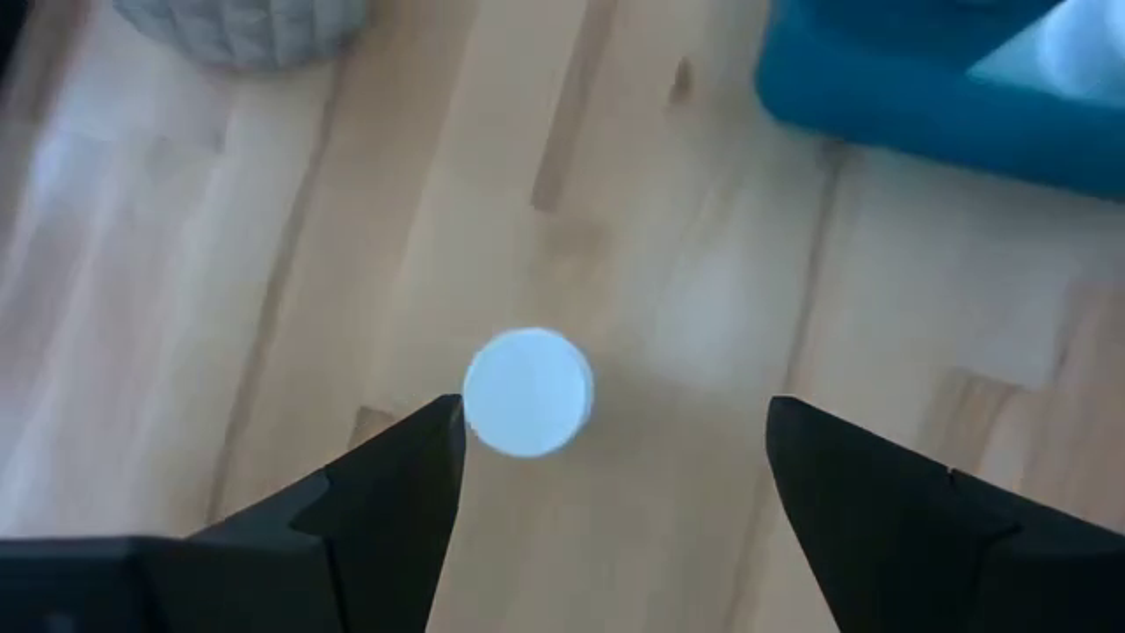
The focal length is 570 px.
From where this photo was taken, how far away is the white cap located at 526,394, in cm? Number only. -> 16.3
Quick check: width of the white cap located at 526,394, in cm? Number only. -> 3.8
